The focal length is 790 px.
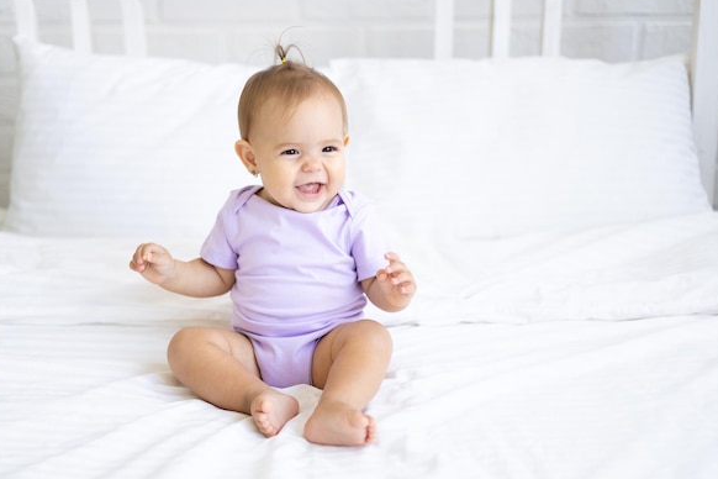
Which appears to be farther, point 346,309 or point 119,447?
point 346,309

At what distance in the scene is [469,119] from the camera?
1.47m

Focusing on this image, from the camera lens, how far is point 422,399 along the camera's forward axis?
84 cm

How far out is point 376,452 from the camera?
73cm

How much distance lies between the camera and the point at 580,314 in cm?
108

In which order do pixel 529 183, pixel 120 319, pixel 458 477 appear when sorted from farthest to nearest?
pixel 529 183 > pixel 120 319 > pixel 458 477

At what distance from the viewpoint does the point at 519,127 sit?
146 cm

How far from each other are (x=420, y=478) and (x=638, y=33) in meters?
1.52

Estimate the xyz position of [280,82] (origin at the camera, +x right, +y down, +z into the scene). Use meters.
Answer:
(-0.09, -0.18, 0.92)

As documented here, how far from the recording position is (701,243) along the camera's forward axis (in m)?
1.26

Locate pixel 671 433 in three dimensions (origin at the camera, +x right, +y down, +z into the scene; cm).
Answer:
(30, 18, 75)

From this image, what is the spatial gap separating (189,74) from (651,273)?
91 centimetres

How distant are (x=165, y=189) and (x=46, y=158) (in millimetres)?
226

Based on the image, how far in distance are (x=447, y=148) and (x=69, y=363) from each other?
0.78 meters

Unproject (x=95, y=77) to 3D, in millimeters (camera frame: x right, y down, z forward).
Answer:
(-485, -299, 1453)

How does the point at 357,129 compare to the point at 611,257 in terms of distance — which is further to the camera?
the point at 357,129

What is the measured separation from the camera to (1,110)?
1.88m

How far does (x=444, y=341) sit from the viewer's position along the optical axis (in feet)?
3.37

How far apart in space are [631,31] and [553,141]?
0.60m

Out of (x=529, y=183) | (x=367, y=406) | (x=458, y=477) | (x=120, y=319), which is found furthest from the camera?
(x=529, y=183)

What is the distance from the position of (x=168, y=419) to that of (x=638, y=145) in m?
1.03

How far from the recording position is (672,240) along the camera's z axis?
1307 mm

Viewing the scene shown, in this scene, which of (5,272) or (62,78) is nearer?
(5,272)
